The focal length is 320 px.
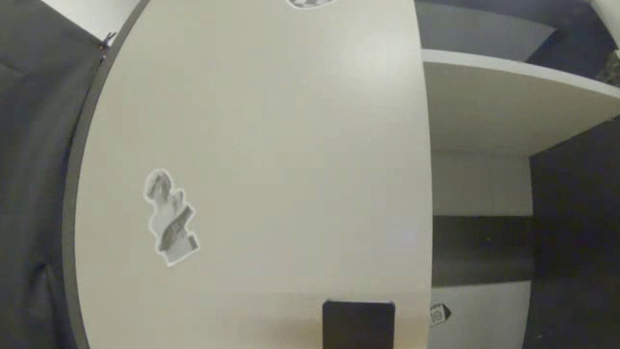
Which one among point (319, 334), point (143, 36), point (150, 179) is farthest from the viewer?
point (143, 36)

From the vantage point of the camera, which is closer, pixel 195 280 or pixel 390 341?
pixel 390 341

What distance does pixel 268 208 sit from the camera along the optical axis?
0.528 ft

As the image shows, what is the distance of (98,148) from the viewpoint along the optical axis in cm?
19.2

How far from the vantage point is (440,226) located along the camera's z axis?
0.398 metres

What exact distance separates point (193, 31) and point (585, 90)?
327 mm

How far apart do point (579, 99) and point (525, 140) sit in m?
0.141

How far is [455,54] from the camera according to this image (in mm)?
199

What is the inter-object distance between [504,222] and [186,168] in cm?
42.4

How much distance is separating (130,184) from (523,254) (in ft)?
1.635

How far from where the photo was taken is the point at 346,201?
155mm

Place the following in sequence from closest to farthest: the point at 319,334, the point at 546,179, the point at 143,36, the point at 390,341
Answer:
the point at 390,341, the point at 319,334, the point at 143,36, the point at 546,179

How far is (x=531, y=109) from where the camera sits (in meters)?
0.243

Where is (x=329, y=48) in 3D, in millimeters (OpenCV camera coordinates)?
(9, -90, 180)

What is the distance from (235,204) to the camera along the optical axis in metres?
0.164

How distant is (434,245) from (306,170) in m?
0.311

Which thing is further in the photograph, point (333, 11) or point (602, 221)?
point (602, 221)

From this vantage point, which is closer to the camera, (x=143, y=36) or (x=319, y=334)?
(x=319, y=334)

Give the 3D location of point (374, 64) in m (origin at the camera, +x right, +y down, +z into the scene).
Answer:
(0.036, -0.076, 0.173)

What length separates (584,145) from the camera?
26.2 centimetres

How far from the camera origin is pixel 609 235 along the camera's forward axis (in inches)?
8.19

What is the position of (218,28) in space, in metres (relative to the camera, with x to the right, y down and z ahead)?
(-0.070, -0.123, 0.200)

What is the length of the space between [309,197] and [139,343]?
0.160 metres
